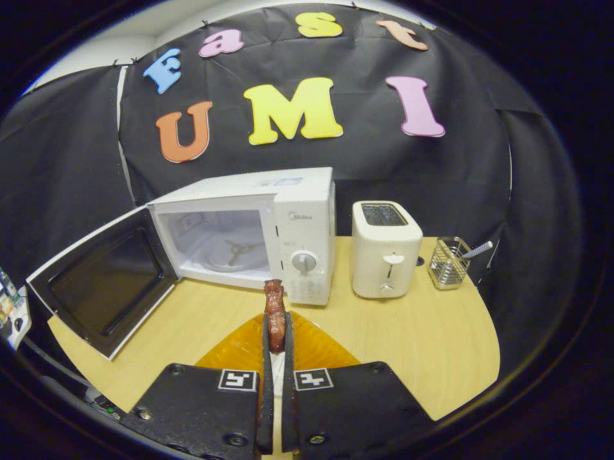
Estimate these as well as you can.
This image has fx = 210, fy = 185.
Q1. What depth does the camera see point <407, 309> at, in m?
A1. Around 0.365 m.

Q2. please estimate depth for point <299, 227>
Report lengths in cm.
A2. Around 31.2 cm.

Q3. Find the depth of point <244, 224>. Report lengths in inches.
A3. Around 26.2 in.

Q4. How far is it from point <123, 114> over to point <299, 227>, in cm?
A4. Around 111.2 cm.

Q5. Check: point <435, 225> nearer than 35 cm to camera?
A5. No.

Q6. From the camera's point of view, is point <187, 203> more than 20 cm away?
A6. Yes.

